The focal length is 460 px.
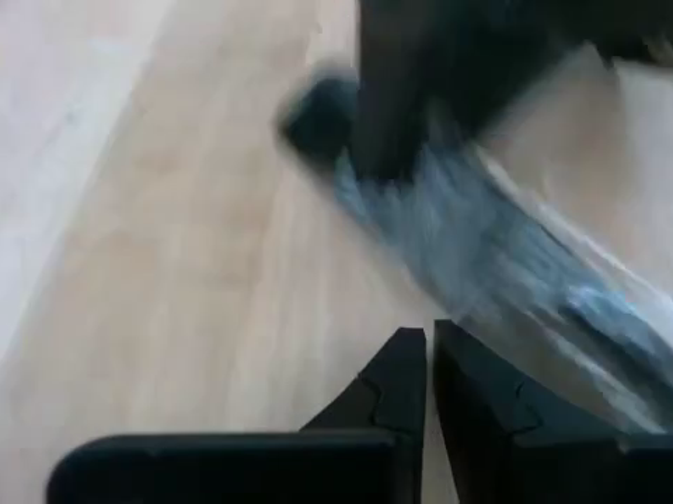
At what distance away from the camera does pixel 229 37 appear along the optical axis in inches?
7.10

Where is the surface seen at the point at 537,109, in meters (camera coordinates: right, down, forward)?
(0.072, -0.051, 0.157)

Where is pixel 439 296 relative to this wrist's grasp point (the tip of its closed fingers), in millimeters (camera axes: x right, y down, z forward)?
(8, -8, 18)

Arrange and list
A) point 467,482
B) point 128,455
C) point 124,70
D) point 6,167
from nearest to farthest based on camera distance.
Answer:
point 128,455 → point 467,482 → point 6,167 → point 124,70

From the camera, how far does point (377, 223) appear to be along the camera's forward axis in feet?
0.447

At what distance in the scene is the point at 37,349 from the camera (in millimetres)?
123

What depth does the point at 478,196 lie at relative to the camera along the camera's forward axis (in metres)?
0.134

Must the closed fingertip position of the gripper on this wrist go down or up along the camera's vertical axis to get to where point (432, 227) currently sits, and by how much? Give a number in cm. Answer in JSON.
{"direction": "up", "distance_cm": 2.7}

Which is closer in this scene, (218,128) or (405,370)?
(405,370)

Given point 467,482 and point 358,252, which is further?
point 358,252

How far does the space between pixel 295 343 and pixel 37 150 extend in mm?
107

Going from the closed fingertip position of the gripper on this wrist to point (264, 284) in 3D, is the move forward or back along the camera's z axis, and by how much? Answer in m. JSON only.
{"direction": "forward", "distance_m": 0.023}

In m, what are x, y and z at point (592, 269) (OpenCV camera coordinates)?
(0.074, 0.005, 0.125)

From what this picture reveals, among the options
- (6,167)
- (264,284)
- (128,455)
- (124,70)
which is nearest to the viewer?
(128,455)

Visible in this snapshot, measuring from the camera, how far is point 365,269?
0.132 metres

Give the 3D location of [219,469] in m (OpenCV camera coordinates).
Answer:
(-0.009, 0.017, 0.037)

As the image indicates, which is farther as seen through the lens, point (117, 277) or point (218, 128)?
point (218, 128)

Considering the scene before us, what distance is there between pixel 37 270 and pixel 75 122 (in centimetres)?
5.5

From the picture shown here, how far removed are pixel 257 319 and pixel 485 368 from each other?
0.068 metres

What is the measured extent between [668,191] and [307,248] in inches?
4.77

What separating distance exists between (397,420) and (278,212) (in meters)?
0.093

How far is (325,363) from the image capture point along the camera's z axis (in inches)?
4.64

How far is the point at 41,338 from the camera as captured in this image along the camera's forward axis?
12.4cm

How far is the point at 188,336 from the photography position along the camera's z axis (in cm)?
12.3

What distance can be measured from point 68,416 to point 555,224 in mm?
141

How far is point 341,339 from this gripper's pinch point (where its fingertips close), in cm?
2.4

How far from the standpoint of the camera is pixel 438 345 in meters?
0.095
